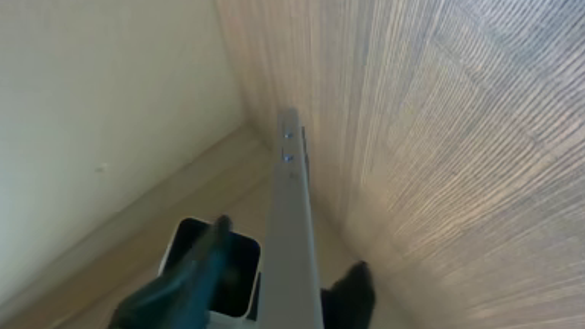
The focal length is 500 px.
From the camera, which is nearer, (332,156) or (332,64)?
(332,64)

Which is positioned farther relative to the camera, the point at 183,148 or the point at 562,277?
the point at 183,148

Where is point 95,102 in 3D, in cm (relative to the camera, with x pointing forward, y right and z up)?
(60.1, -24.0, 7.5)

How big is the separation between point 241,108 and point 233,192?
14.8cm

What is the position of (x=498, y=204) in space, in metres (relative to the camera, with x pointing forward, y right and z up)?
(0.331, 0.138, -0.027)

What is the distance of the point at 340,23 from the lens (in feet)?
1.19

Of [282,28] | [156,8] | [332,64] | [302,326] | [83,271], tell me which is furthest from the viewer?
[83,271]

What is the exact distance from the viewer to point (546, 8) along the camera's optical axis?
0.20 metres

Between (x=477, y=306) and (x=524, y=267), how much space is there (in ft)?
0.51

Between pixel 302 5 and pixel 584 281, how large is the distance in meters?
0.28

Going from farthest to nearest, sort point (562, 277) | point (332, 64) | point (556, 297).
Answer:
1. point (332, 64)
2. point (556, 297)
3. point (562, 277)

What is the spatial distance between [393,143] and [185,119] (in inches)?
17.39

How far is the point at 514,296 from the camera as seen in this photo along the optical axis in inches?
15.73

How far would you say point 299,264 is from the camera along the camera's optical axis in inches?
3.60

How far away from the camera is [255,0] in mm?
484

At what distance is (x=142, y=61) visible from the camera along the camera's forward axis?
23.71 inches

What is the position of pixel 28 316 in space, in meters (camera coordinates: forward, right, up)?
(0.794, -0.438, -0.251)

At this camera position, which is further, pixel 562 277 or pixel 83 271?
pixel 83 271

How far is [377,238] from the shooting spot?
0.66 meters

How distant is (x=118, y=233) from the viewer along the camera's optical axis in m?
0.85

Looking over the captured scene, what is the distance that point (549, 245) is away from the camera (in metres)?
0.31

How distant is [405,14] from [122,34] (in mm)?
362

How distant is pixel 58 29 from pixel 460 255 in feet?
1.43
